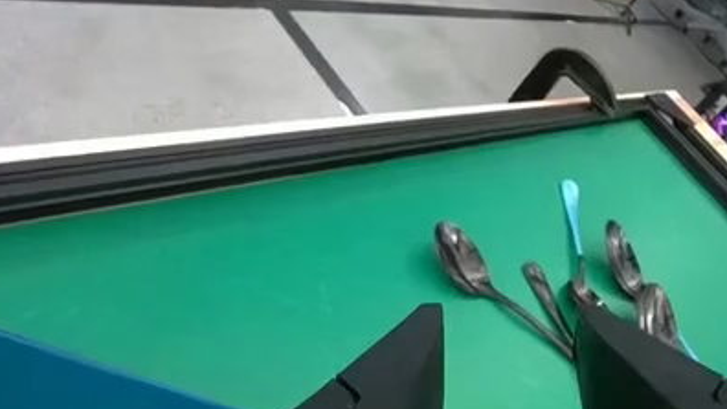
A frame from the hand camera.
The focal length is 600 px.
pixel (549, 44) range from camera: 110.9 inches
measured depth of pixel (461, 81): 87.5 inches
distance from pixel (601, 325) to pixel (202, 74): 65.5 inches
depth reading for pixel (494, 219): 17.1 inches
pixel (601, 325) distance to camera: 3.5 inches
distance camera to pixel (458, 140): 18.5 inches
